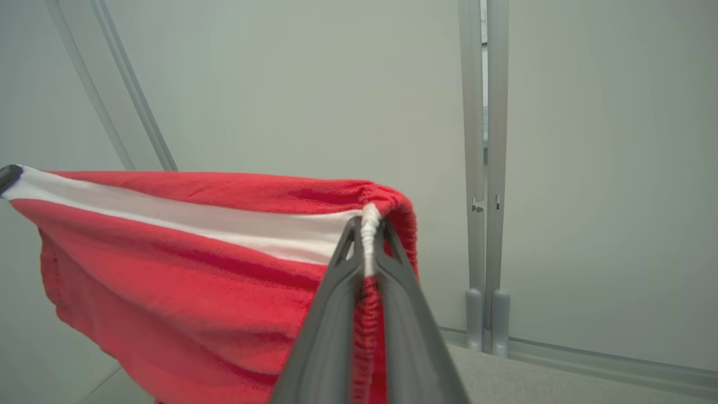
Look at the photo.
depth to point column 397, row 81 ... 21.5 inches
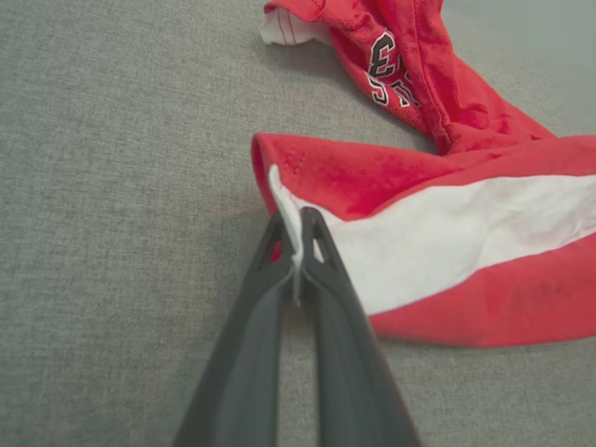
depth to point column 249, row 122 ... 6.2 inches
